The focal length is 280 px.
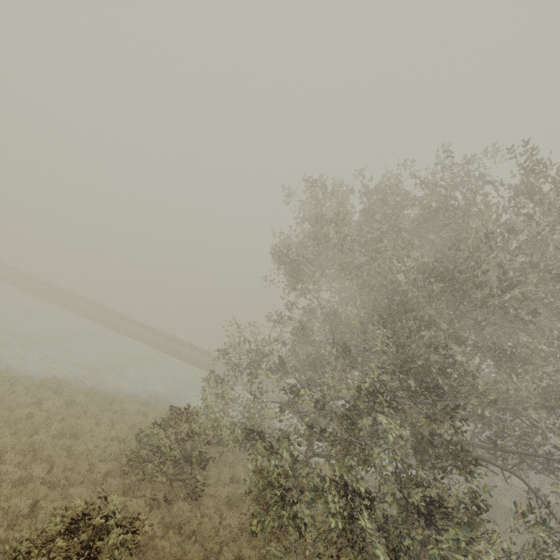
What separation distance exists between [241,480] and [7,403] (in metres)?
10.0

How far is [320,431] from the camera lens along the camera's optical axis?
7.71 meters

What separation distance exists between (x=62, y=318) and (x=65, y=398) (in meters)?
17.2

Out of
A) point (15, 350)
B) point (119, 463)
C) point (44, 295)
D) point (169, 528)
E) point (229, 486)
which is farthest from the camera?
point (44, 295)

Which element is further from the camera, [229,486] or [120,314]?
[120,314]

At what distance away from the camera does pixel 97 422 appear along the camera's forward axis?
12.7 metres

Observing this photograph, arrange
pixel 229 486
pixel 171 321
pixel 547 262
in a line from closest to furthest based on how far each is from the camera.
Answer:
pixel 547 262 < pixel 229 486 < pixel 171 321

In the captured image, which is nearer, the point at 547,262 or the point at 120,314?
the point at 547,262

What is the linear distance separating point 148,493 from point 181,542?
6.13 ft

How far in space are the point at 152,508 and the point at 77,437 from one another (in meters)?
4.45

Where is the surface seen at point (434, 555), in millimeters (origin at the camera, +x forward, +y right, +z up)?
(6270, 3458, -6162)

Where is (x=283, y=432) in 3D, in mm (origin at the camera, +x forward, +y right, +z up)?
(9094, 99, -4959)

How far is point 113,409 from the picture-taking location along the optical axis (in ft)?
46.2

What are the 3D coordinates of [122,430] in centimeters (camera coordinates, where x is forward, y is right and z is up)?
(1259, -710, -675)

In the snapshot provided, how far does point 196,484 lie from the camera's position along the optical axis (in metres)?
10.2

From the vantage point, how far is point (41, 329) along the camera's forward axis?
21750 mm

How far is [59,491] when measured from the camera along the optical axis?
862 centimetres

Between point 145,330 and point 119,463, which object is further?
point 145,330

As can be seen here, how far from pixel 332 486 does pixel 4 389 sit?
45.6ft

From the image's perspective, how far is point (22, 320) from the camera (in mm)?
21891

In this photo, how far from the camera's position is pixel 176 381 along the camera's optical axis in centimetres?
2261

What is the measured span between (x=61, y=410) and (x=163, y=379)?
971cm
